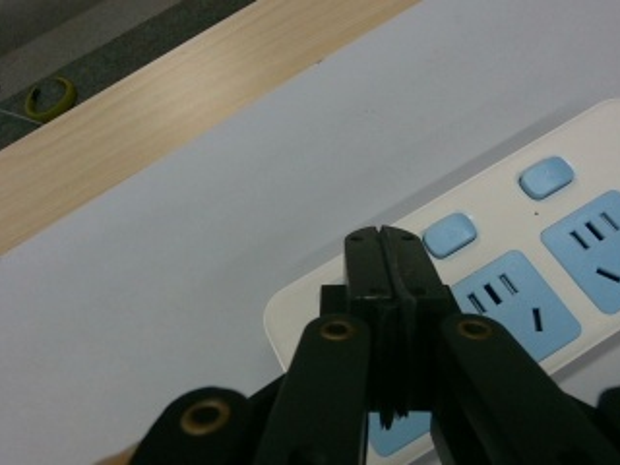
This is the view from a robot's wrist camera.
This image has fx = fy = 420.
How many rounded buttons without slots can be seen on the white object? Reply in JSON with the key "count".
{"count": 2}
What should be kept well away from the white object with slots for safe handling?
Water and other liquids
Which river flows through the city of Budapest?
The Danube flows through Budapest.
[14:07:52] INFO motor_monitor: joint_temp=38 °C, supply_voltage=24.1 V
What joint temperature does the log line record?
The log line records a joint temperature of 38 °C.
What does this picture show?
A black gripper is held over a white power strip with blue sockets and switches on a pale surface, with a yellow-green ring lying beyond the wooden edge.
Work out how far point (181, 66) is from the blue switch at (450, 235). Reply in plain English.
About 0.227 m.
